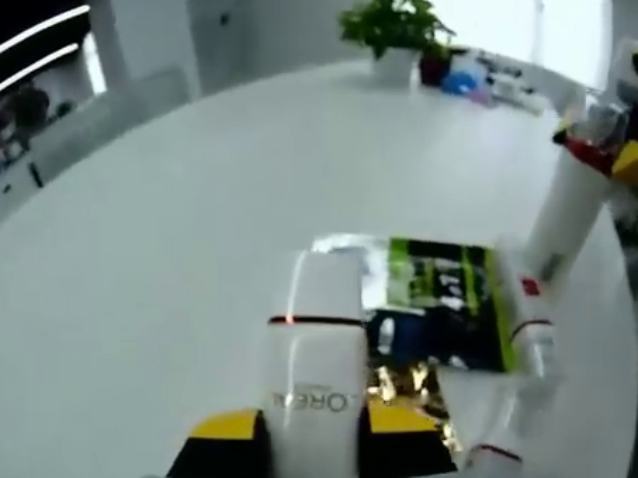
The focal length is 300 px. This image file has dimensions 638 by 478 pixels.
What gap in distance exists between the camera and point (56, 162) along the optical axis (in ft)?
2.34

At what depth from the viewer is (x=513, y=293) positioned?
0.18m

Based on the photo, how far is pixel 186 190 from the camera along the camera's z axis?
14.37 inches

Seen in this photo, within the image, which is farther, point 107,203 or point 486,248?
point 107,203

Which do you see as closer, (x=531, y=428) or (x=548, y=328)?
(x=531, y=428)

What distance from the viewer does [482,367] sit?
0.16 meters

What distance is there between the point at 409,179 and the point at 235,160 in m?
0.25

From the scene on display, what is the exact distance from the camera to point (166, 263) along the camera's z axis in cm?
25.6

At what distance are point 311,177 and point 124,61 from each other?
244.8cm

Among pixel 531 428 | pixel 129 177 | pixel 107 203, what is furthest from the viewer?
pixel 129 177

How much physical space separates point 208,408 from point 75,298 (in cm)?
20.5

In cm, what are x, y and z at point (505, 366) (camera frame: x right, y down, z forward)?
(12.6, 7.8, 15.6)

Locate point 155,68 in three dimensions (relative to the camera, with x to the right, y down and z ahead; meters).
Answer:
(-1.325, -1.505, 1.943)

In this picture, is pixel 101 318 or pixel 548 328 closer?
pixel 548 328

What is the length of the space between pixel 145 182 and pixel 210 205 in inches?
7.11

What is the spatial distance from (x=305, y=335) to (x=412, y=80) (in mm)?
1079

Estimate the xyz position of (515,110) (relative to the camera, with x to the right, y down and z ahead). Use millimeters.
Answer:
(618, -429, 733)

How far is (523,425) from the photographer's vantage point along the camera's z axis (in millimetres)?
124

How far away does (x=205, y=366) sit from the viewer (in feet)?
0.57

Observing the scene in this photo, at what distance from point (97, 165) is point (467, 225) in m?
0.75

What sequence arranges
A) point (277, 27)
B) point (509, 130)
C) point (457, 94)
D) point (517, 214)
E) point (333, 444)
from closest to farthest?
point (333, 444), point (517, 214), point (509, 130), point (457, 94), point (277, 27)

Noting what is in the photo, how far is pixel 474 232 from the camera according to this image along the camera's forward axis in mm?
265

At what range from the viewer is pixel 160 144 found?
56.1cm
